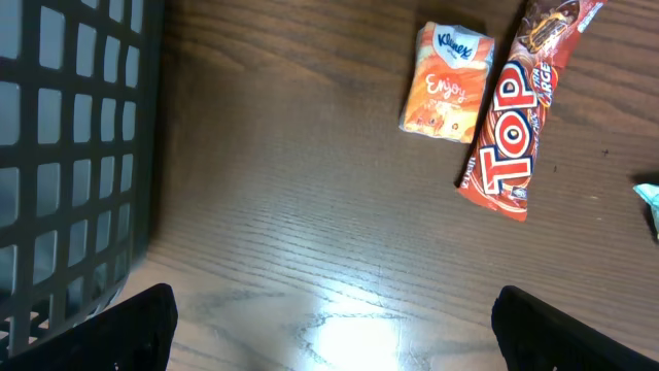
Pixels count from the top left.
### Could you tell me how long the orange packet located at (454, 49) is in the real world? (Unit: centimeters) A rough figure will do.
around 8 centimeters

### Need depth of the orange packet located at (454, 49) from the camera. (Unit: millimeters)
around 226 millimeters

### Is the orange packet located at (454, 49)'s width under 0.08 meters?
yep

